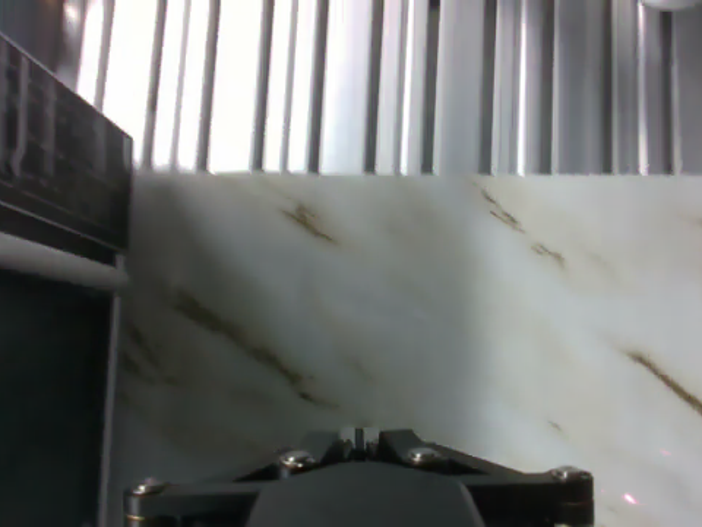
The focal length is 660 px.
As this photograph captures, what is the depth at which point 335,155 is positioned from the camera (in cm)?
40.4

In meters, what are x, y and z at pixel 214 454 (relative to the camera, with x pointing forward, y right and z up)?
(0.377, -0.077, -0.108)

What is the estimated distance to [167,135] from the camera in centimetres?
42.0

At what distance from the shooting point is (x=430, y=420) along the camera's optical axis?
0.366m

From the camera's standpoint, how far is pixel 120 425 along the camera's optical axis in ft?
1.270

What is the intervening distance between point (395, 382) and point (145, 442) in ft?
0.482

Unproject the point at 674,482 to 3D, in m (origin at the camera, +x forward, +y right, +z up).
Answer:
(0.345, 0.170, -0.115)

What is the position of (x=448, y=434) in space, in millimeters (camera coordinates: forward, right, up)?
(363, 54, -94)

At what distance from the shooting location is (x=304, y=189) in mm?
397

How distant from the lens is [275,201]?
0.398 metres

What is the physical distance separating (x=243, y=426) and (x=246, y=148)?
0.549 feet

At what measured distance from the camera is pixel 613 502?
0.347 m

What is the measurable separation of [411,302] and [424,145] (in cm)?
9.6

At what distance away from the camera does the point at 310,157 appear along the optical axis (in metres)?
0.406

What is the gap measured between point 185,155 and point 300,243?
0.315 feet

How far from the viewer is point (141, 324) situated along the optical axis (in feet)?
1.298
